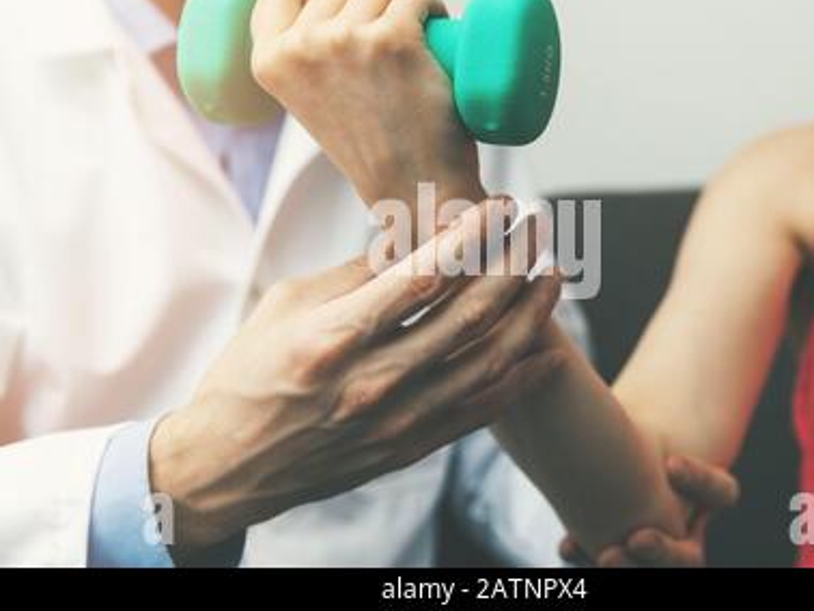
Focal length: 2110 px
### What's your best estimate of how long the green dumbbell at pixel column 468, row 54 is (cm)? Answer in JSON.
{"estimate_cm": 17.5}

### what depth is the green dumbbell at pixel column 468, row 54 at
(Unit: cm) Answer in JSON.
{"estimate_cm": 95.8}

